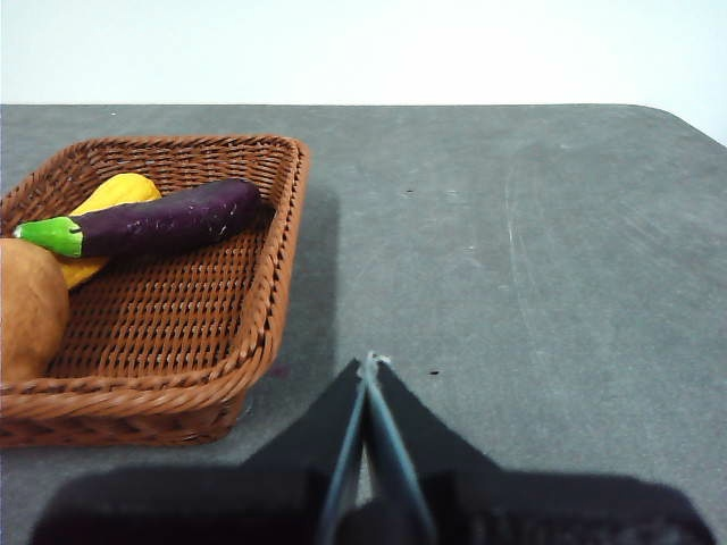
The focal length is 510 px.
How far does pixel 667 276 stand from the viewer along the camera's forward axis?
0.37 m

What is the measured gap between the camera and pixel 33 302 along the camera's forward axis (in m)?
0.24

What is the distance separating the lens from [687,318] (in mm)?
336

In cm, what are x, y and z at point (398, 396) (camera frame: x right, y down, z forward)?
(0.5, 2.6, 10.4)

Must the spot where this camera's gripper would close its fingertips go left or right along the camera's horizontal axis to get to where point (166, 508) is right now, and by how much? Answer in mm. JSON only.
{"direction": "left", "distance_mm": 21}

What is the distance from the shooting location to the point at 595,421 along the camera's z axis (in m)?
0.27

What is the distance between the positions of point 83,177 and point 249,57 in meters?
0.34

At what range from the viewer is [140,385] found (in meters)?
0.18

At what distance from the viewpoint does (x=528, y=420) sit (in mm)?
266

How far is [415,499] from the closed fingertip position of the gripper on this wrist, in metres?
0.06

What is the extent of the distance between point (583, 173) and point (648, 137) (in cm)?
15.4

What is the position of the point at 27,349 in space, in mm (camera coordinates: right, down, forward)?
(-155, 35, 231)

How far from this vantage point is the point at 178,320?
30.5 cm

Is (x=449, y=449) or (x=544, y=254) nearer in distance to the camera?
(x=449, y=449)

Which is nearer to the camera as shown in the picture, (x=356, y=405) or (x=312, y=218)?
(x=356, y=405)

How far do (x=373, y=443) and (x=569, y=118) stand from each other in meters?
0.66

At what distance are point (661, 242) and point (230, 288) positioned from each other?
0.34m

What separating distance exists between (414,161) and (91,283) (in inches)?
13.03

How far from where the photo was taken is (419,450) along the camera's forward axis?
84 millimetres

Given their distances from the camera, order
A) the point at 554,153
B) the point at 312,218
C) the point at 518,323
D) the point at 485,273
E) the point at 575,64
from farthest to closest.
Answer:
the point at 575,64, the point at 554,153, the point at 312,218, the point at 485,273, the point at 518,323

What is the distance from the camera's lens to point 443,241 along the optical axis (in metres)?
0.41

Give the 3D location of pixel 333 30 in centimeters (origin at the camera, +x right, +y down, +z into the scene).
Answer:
(-4.9, -30.3, 64.5)

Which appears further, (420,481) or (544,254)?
(544,254)

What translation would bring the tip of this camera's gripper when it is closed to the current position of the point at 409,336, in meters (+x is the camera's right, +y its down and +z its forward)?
(0.023, 0.015, 0.183)

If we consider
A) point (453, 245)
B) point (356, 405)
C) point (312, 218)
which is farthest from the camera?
point (312, 218)

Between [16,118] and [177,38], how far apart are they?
0.725 feet

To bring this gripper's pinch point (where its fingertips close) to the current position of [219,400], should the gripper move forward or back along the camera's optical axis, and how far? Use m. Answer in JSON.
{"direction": "forward", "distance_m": 0.053}
